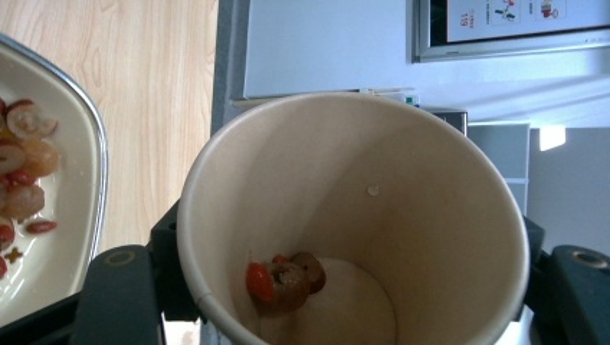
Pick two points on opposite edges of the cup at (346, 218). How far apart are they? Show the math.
Physical size ≈ 7.6 cm
Edge pixels: (177, 218), (521, 218)
Size in pixels = 521 - 177 = 344 px
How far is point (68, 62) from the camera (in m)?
0.27
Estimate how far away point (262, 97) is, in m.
1.60
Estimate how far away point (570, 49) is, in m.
1.21
